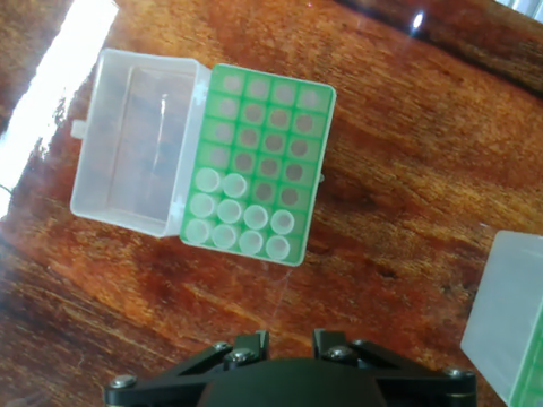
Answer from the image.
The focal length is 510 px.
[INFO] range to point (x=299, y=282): 48.3 centimeters
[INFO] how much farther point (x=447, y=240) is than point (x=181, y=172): 11.3 centimeters
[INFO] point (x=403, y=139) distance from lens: 47.3 centimeters
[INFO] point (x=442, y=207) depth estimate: 47.4 centimeters
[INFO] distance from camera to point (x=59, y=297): 49.5 centimeters
